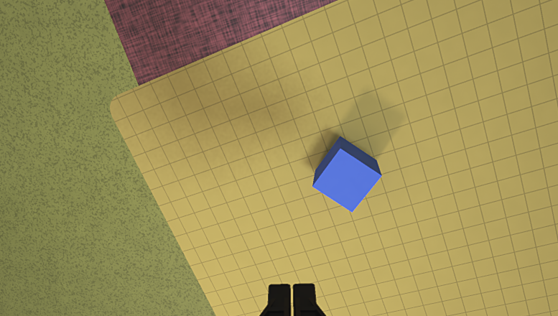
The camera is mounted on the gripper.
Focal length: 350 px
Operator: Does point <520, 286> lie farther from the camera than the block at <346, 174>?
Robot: Yes.
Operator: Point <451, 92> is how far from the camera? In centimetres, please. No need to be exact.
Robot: Depth: 27 centimetres.
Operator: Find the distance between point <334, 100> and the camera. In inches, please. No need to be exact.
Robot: Roughly 11 inches.
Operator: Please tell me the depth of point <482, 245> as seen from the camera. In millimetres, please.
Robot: It's 307 millimetres away.
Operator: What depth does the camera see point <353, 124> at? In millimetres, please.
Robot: 292 millimetres or so.
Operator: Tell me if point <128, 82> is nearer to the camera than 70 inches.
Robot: Yes.
